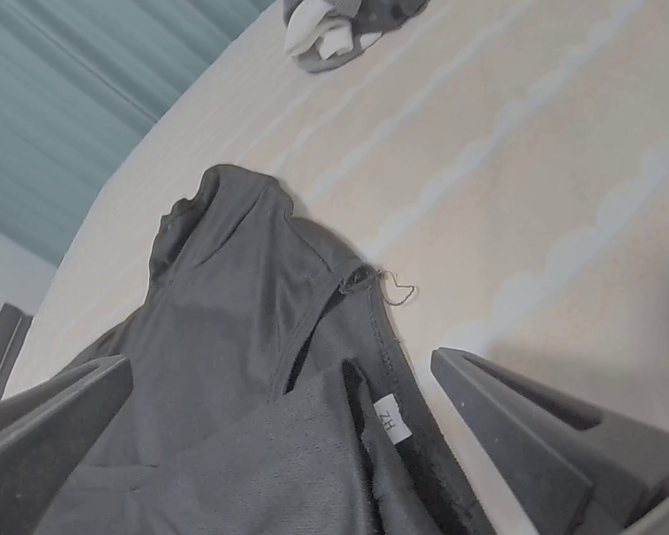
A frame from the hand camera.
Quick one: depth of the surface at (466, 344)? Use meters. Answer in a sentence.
Relative to the camera, the surface at (466, 344) sits at a depth of 0.136 meters.
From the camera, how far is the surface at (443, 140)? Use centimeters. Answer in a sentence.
Along the camera's viewing axis, the surface at (443, 140) is 18.8 centimeters out.
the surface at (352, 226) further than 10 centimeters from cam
yes
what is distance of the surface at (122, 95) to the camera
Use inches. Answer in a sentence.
Seen from the camera, the surface at (122, 95) lies at a depth of 52.1 inches.
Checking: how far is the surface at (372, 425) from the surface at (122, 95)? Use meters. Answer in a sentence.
In the real scene, the surface at (372, 425) and the surface at (122, 95) are separated by 1.874 meters, point to point.
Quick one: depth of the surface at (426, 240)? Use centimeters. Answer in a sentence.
The range from the camera to the surface at (426, 240) is 17.0 centimeters.
